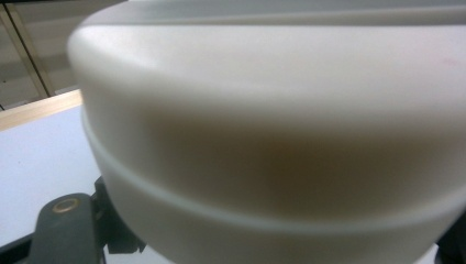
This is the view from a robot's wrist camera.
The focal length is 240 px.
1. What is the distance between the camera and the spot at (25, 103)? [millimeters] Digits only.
1173
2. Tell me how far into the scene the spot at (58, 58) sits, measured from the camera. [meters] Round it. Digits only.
1.22
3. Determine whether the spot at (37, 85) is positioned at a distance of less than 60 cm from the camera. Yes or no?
No
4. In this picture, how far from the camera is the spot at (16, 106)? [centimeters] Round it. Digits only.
115
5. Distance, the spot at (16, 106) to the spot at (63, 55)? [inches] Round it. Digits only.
13
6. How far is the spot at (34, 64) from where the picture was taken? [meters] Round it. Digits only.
1.15
